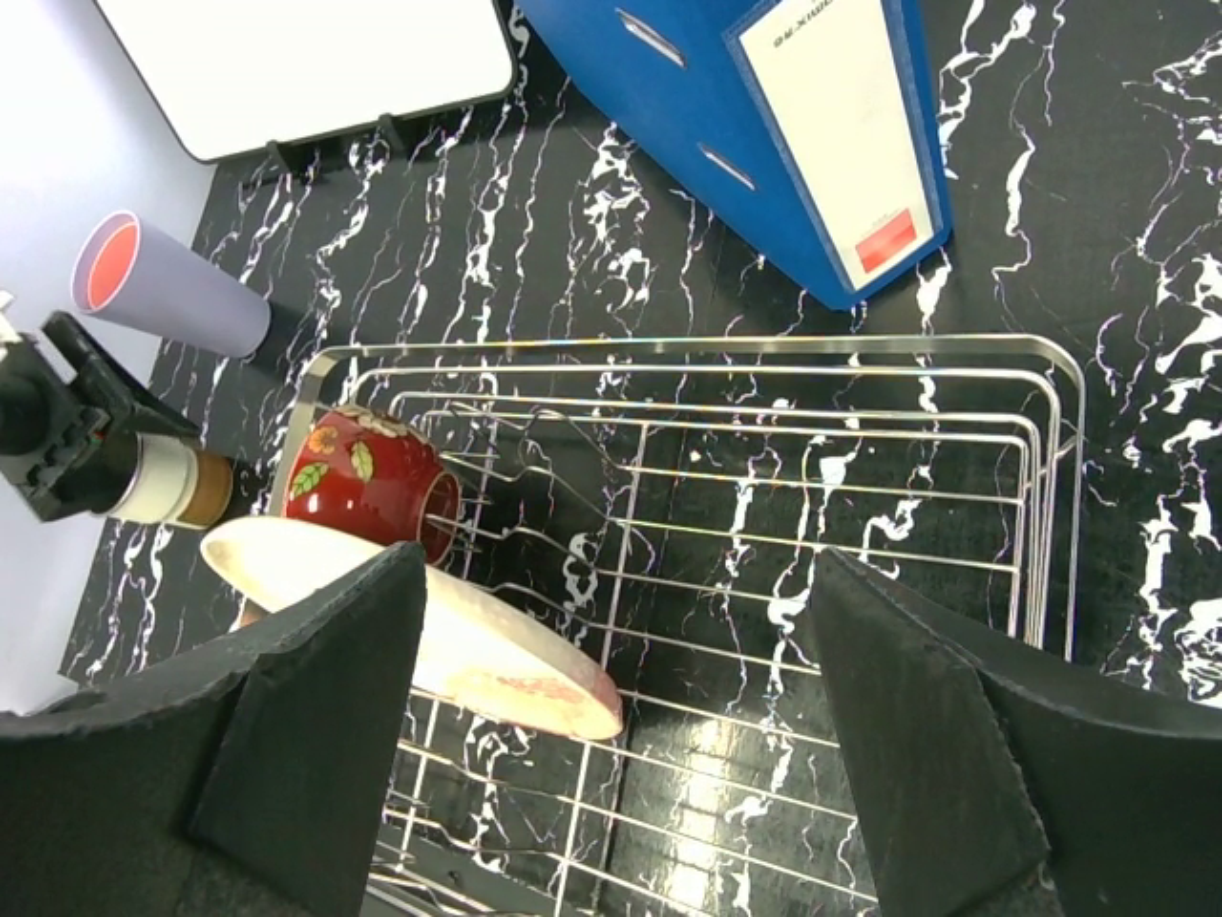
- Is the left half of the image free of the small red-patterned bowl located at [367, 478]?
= no
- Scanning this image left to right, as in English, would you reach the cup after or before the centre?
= before
